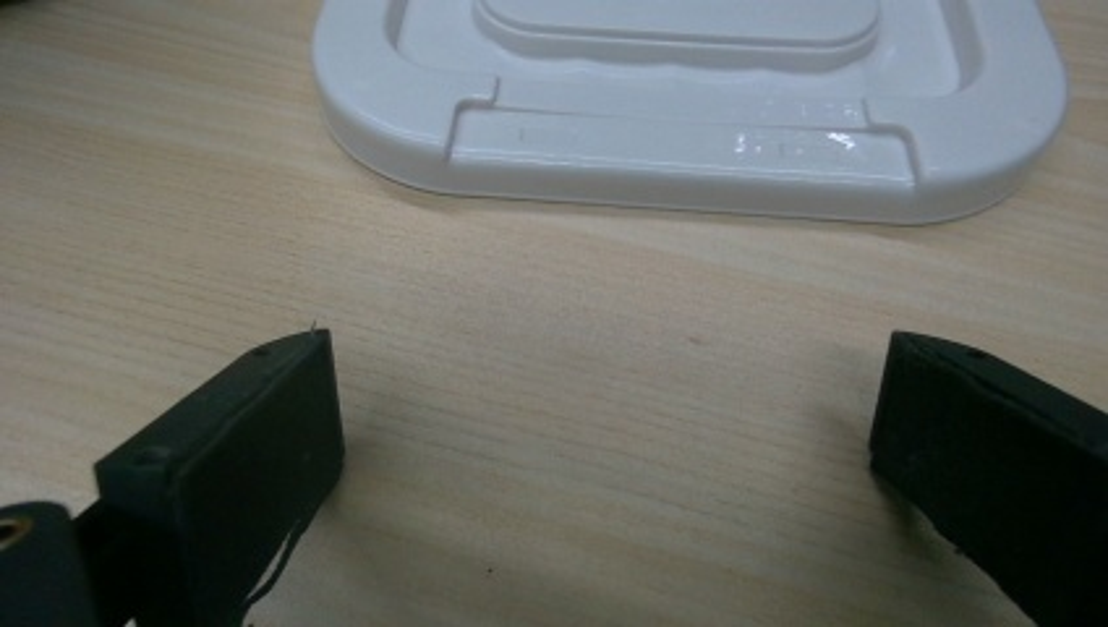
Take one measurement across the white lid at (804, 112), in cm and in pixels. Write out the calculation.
Actual size ≈ 15.6 cm
Edges: (325, 112), (1064, 112)
Size in the image = 1064 - 325 = 739 px
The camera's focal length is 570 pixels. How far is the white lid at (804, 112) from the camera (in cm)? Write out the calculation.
Distance = focal length × actual size / size in the image = 570 × 15.6 / 739 = 12.0 cm
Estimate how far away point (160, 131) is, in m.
0.133
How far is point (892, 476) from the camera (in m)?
0.089
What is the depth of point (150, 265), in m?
0.116
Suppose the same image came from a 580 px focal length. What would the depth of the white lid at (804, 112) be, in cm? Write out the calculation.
Distance = focal length × actual size / size in the image = 580 × 15.6 / 739 = 12.2 cm
